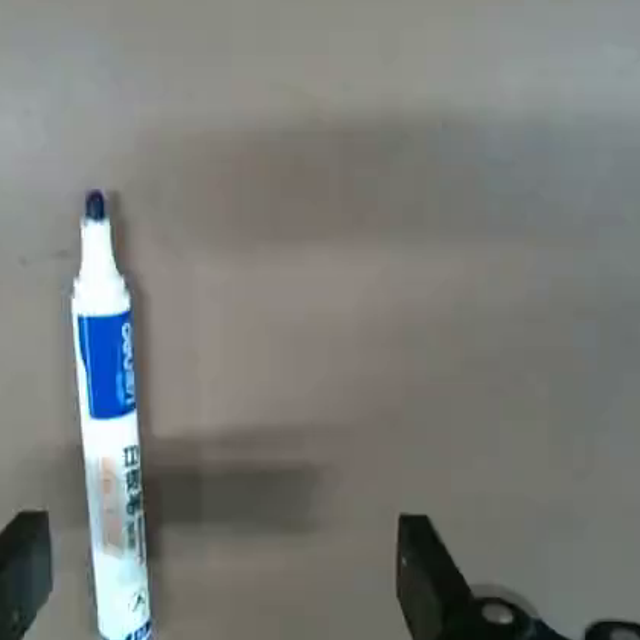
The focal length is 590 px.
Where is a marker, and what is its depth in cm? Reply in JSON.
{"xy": [101, 299], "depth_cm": 15.3}
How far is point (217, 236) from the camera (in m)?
0.16
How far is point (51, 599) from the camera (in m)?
0.18
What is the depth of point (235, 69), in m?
0.15
